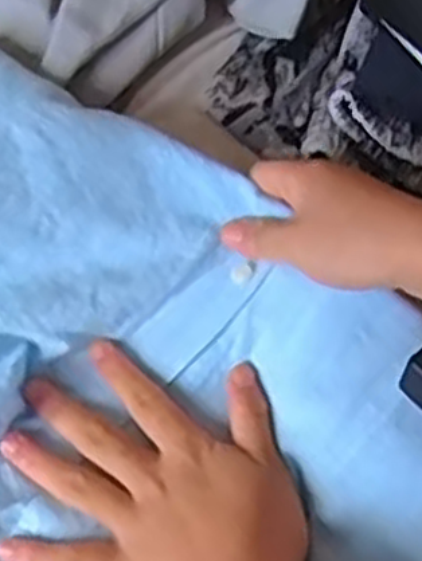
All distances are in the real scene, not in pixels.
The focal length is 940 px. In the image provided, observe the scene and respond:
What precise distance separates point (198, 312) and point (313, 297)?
0.196 ft

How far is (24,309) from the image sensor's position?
467 mm

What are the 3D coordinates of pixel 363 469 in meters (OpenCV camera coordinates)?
(0.069, 0.084, 0.431)

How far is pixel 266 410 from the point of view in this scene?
45.9 centimetres

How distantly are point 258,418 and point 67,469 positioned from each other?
9.0cm

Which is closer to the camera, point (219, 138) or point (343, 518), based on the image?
point (343, 518)

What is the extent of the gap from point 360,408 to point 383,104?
172 millimetres

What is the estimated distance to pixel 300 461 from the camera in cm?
44.5

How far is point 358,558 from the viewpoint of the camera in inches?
16.89

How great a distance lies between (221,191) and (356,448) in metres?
0.142

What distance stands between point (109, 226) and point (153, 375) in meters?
0.076

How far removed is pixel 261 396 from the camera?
46.2 centimetres

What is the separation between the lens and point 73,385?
0.488 m

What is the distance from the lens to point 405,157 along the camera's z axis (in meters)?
0.503

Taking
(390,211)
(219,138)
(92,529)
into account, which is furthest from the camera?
(219,138)

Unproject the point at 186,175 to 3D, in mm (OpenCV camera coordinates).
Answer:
(-12, -54, 480)

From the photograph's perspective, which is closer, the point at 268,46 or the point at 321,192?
the point at 321,192

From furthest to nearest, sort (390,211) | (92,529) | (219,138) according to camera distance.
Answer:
(219,138) > (92,529) > (390,211)

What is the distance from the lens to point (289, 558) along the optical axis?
0.412 metres

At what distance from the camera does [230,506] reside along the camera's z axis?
16.49 inches

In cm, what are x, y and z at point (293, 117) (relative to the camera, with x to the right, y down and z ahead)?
(4.7, -9.4, 53.7)

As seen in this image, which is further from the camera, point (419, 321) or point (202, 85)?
point (202, 85)
